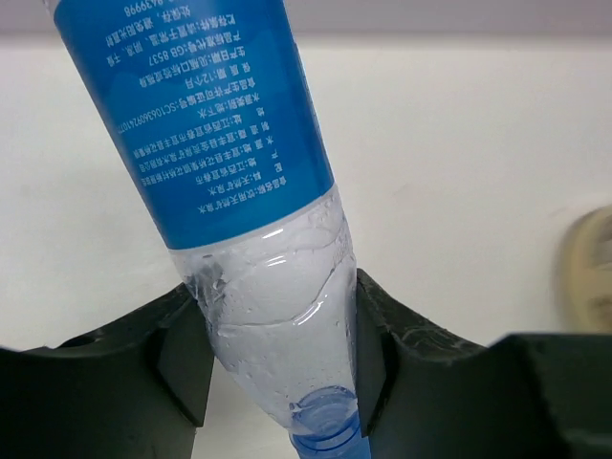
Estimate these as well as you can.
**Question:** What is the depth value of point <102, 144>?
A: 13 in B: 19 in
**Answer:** A: 13 in

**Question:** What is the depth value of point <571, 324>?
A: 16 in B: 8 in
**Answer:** A: 16 in

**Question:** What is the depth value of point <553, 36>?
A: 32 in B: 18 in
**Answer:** B: 18 in

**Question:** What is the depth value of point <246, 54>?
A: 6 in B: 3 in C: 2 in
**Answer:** B: 3 in

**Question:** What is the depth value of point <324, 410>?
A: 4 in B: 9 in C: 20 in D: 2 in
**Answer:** A: 4 in

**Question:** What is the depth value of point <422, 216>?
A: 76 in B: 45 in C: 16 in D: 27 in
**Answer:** C: 16 in

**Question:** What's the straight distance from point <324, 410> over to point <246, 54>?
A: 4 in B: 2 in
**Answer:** A: 4 in

